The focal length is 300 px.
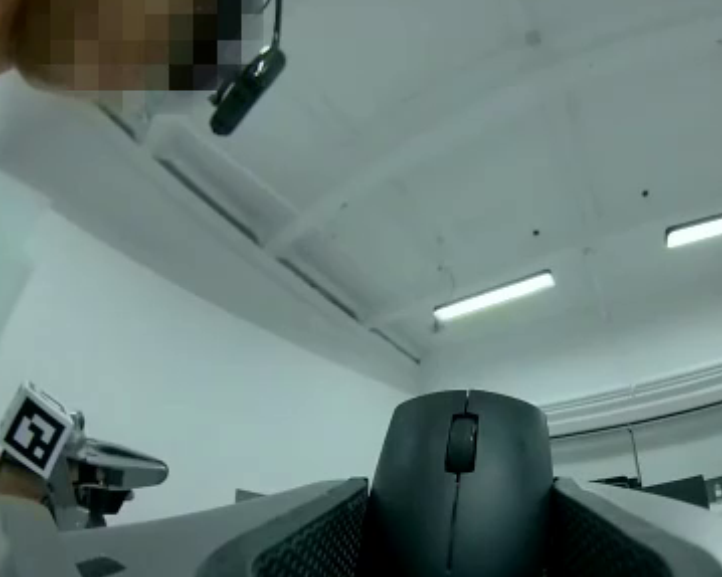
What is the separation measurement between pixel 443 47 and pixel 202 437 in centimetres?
307.7

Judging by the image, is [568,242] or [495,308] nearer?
[568,242]

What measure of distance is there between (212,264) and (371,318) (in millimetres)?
1894

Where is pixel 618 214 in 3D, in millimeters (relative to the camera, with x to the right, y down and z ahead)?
(2290, -785, 2133)

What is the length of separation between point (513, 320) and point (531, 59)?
298.8 cm

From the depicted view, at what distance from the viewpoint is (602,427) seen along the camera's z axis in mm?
2537

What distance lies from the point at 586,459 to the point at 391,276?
3.221m

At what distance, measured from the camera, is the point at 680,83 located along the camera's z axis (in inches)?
47.21

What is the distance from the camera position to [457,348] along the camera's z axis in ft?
13.793

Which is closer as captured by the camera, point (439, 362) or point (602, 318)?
point (602, 318)

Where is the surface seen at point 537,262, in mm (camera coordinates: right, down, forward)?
(1712, -301, 2661)

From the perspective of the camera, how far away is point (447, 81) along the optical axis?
6.094 feet

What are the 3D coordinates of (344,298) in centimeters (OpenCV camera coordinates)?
(-20.2, 12.2, 386.9)

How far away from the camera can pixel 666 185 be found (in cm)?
175.2

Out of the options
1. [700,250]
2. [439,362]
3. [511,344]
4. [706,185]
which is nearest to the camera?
[706,185]

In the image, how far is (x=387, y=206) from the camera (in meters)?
2.800

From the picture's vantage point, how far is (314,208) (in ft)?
9.042

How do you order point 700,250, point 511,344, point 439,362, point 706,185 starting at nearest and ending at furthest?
point 706,185 → point 700,250 → point 511,344 → point 439,362

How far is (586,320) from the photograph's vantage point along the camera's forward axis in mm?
2949

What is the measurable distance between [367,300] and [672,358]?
144.69 inches

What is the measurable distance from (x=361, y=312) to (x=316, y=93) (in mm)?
2549

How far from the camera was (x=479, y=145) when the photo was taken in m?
2.154

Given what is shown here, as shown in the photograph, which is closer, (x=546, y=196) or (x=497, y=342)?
(x=546, y=196)
